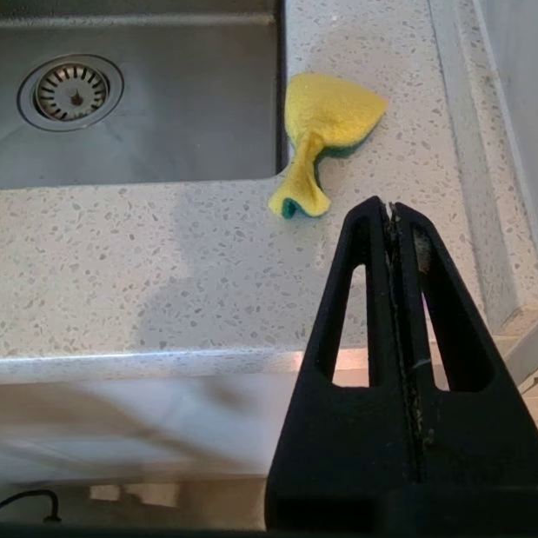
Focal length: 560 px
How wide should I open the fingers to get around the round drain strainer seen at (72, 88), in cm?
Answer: 11.2 cm.
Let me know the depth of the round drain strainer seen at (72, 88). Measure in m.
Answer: 0.620 m.
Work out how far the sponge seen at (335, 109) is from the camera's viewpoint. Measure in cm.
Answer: 29.4 cm.
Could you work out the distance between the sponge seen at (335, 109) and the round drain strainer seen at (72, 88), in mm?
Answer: 450 mm.
